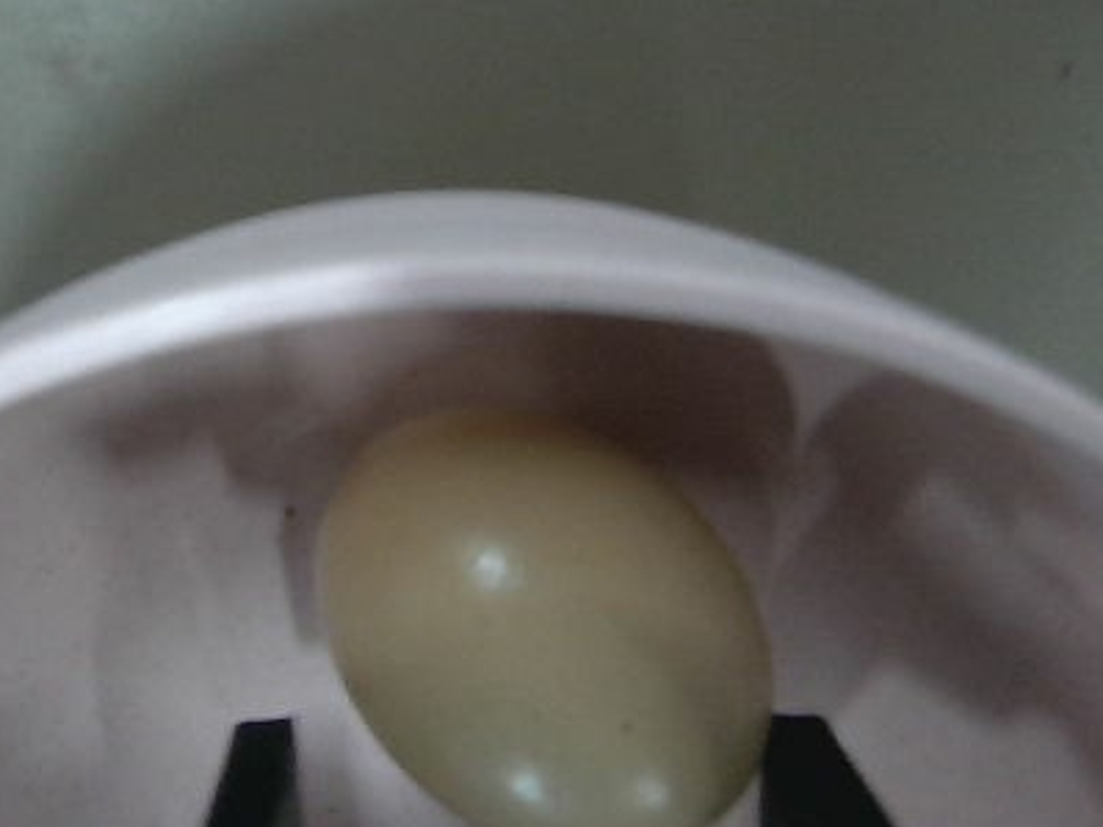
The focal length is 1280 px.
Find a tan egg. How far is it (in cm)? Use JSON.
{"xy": [540, 634], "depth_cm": 12.4}
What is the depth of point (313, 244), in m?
0.12
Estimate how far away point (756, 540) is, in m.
0.15
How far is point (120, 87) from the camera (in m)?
0.14
